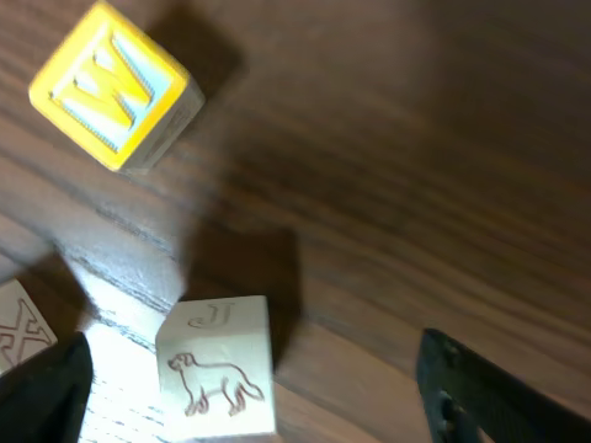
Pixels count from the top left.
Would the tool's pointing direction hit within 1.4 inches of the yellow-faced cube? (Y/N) N
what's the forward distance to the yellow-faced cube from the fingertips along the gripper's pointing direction ~1.2 inches
